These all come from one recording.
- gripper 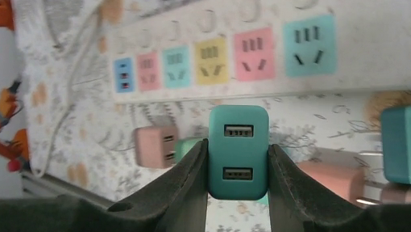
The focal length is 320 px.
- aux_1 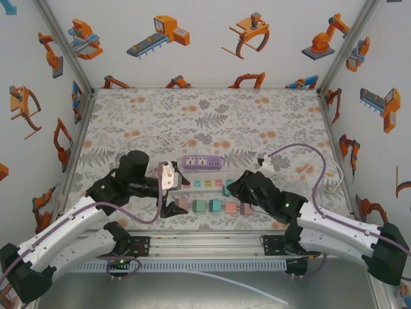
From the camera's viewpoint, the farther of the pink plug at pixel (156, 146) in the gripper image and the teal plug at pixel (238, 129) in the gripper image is the pink plug.
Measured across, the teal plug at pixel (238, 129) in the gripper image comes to 0.025m.
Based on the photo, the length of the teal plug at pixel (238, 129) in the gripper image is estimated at 0.039m.
